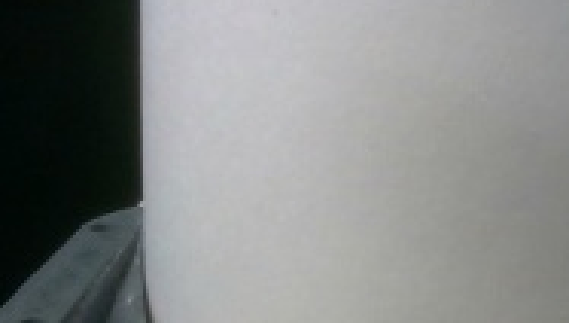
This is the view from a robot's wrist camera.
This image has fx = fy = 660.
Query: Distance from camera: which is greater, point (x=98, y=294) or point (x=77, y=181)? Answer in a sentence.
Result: Measured from the camera, the farther of point (x=98, y=294) and point (x=77, y=181) is point (x=77, y=181).
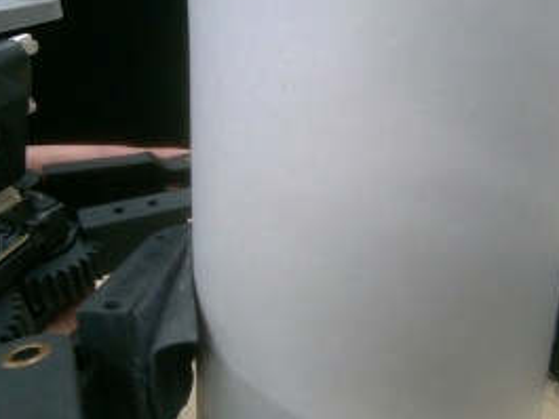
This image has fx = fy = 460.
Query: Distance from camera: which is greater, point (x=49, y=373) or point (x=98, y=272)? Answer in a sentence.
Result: Measured from the camera, the farther of point (x=49, y=373) and point (x=98, y=272) is point (x=98, y=272).
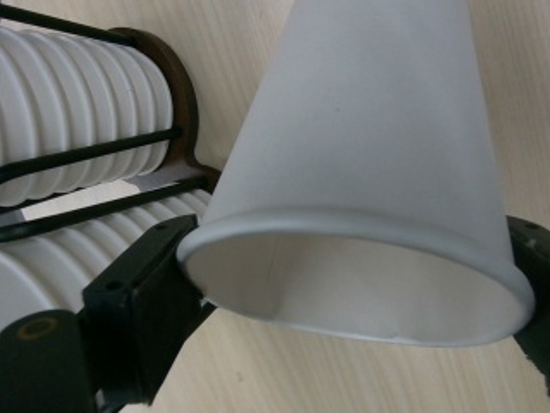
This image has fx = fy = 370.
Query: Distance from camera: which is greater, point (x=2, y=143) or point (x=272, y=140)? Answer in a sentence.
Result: Measured from the camera, the farther of point (x=2, y=143) and point (x=272, y=140) is point (x=2, y=143).
